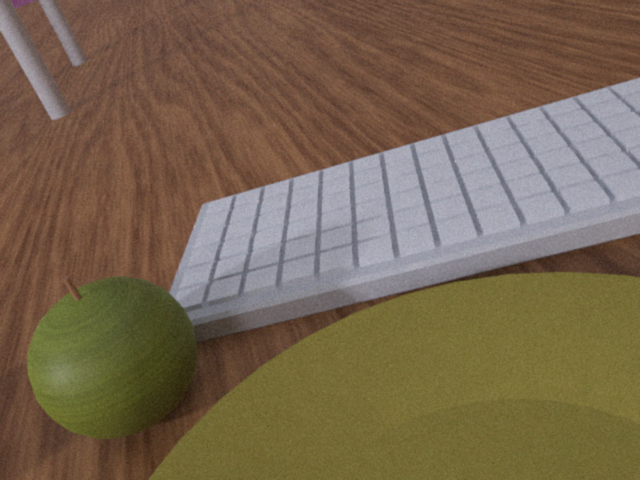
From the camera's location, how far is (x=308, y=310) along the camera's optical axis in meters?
0.293

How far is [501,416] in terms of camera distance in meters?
0.210

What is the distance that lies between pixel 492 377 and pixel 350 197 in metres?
0.152

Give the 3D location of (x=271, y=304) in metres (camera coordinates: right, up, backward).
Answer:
(-0.022, -0.030, -0.292)

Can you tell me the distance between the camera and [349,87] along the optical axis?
558 millimetres

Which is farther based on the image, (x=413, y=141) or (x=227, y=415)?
(x=413, y=141)

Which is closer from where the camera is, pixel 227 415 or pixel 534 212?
pixel 227 415

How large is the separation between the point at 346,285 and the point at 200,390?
0.260 feet

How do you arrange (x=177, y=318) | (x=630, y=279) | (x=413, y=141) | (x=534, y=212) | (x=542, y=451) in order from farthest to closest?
(x=413, y=141), (x=534, y=212), (x=177, y=318), (x=630, y=279), (x=542, y=451)

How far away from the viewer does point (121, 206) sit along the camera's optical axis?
493 millimetres

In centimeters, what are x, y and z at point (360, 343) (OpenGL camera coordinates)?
(1.6, -4.0, -24.6)

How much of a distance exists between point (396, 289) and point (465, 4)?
0.479m

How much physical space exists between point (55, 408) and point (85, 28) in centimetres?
162.1

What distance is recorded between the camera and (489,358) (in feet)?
0.741

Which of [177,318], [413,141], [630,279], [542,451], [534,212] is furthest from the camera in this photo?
[413,141]

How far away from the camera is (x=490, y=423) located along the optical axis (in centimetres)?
20.9

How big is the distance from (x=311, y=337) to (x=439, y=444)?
0.069 m

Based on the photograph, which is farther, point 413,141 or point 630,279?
point 413,141

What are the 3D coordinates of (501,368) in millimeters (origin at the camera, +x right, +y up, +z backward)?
(64, -45, -222)

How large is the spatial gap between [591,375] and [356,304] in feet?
0.369

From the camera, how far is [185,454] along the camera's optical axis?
224mm

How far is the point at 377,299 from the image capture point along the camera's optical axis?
290 millimetres

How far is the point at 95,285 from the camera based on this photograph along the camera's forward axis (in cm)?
25.6
